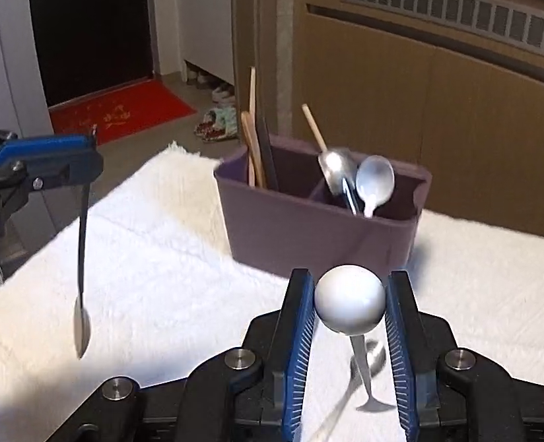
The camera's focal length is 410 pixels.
Question: Estimate the distance from the camera to point [294, 227]. Answer in m. Answer in a sentence.
Answer: Point [294, 227] appears at a camera distance of 0.356 m.

Question: What's the depth of point [210, 291] in this frame? Answer in m. Answer in a sentence.
Answer: The camera is separated from point [210, 291] by 0.399 m.

Question: How far back from the lens is point [35, 318]? Answer in m. Answer in a sentence.
Answer: Along the camera's viewing axis, point [35, 318] is 0.370 m out.

Question: How do point [255, 221] and point [265, 8] compare, which is closer to the camera? Answer in a sentence.
Answer: Of point [265, 8] and point [255, 221], the one nearer the lens is point [255, 221].

Question: depth from camera for point [283, 363]
Answer in m. Answer in a sentence.
Answer: The camera is separated from point [283, 363] by 0.079 m.

Question: What distance is point [188, 19] from the camera at? Answer in m. Answer in a sentence.
Answer: Point [188, 19] appears at a camera distance of 2.066 m.

Question: What distance is there between point [283, 363] and point [188, 19]? Answer in m. Answer in a sentence.
Answer: In the real scene, point [283, 363] and point [188, 19] are separated by 2.346 m, point to point.

